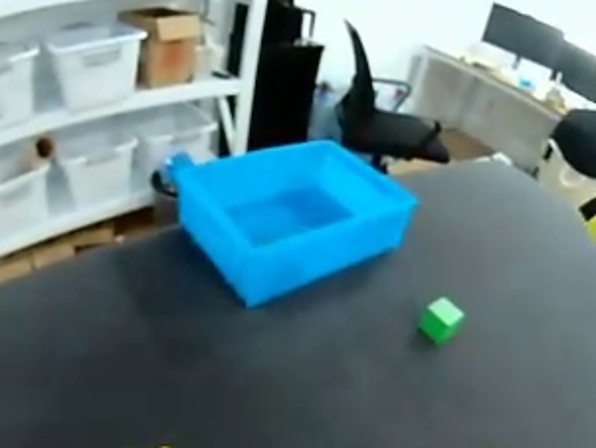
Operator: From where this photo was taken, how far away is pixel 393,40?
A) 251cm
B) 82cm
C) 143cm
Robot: A)
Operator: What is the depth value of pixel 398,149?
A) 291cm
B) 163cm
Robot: B)
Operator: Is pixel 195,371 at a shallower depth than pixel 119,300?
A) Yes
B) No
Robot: A)
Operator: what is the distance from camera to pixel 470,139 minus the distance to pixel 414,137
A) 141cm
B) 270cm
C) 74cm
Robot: A)
